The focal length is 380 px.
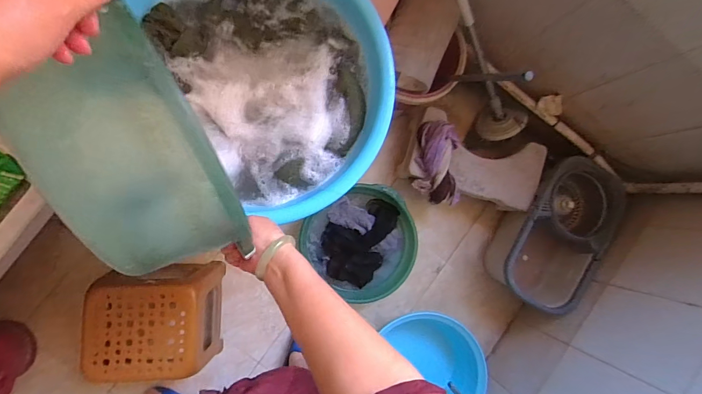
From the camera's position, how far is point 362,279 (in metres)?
1.13

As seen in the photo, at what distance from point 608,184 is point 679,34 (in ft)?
1.62

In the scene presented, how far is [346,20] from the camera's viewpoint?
2.125 ft

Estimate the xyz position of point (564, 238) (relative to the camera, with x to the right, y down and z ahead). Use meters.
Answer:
(0.629, 0.121, 1.132)

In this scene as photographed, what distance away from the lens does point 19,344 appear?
39.29 inches

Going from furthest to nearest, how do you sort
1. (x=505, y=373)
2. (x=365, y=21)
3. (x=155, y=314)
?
(x=505, y=373), (x=155, y=314), (x=365, y=21)

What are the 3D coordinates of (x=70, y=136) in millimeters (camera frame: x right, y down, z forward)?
(-214, -47, 294)

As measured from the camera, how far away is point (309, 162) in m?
0.64

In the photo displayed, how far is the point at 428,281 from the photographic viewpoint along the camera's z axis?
4.163 ft

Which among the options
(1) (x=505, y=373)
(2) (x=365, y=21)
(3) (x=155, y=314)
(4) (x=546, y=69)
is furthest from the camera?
(1) (x=505, y=373)

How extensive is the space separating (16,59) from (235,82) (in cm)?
44.8

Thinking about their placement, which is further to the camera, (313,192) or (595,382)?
(595,382)

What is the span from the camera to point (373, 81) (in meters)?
0.63

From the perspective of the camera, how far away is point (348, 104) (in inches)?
25.70

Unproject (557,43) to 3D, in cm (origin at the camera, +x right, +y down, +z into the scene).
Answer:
(53.2, -39.6, 98.9)

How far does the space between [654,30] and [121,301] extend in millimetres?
1268

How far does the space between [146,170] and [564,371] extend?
116.8 cm

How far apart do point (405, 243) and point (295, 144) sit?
1.978 feet

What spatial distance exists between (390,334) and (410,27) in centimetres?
85.4

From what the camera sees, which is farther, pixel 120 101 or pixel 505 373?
pixel 505 373

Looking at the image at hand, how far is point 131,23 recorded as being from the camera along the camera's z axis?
0.28m

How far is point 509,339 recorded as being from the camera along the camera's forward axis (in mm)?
1243
